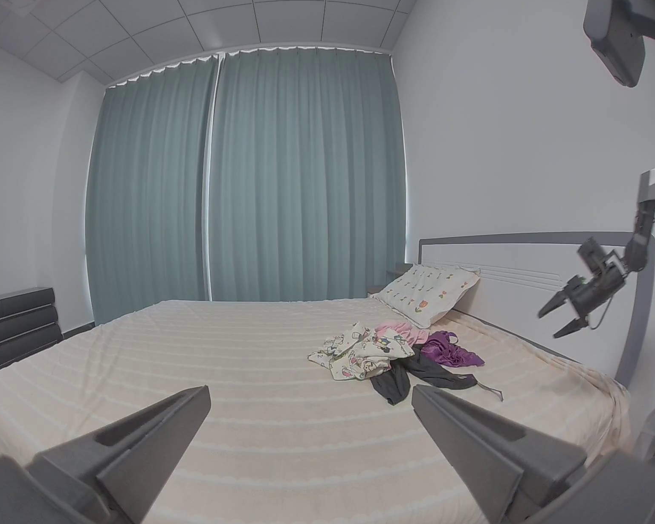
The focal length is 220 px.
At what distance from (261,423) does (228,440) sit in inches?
3.20

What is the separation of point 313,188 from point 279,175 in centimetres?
31.5

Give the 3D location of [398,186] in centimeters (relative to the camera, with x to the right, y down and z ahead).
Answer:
(65.6, -69.4, 197.3)

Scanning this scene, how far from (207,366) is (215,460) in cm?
38.4

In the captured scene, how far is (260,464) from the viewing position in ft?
0.926

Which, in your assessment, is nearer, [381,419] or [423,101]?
[381,419]

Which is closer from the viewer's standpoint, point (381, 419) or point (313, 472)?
point (313, 472)

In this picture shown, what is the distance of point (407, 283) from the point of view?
145.1 centimetres

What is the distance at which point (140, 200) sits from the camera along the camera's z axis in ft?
5.559

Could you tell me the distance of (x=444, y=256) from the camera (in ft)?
4.410

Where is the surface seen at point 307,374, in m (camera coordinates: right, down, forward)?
(-0.056, 0.334, 0.606)

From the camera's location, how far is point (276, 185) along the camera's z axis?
184.5 centimetres

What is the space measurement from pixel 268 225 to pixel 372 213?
0.917 meters

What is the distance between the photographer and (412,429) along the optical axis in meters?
0.376

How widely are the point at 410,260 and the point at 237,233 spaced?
59.86 inches

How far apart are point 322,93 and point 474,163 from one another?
1.555 m

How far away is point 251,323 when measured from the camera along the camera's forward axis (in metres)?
1.053

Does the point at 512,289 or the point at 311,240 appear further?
the point at 311,240

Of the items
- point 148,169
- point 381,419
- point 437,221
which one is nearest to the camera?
point 381,419

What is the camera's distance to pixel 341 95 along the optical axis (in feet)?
6.112

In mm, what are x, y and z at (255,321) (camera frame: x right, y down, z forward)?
(-372, 308, 1084)

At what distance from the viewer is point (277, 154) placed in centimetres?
183.0

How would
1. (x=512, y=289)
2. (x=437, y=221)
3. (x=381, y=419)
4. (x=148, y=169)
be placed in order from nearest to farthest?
(x=381, y=419)
(x=512, y=289)
(x=437, y=221)
(x=148, y=169)
